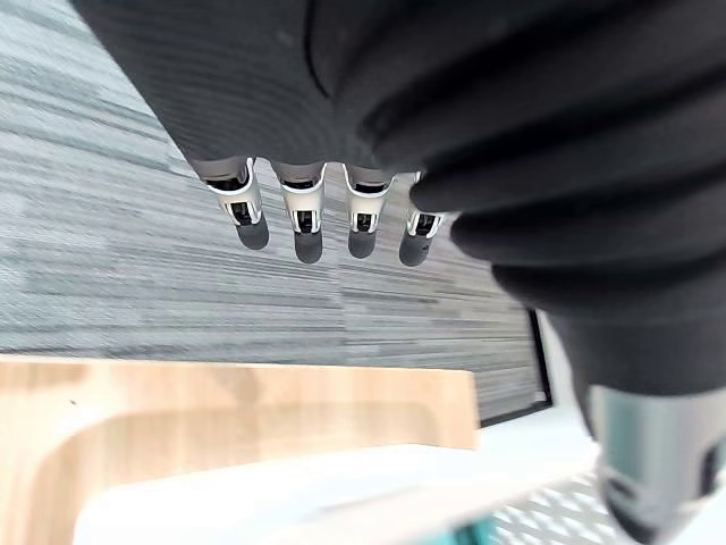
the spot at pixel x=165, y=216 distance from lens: 632 millimetres
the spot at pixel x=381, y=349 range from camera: 882 millimetres
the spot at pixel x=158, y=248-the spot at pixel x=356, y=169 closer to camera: The spot at pixel x=356, y=169
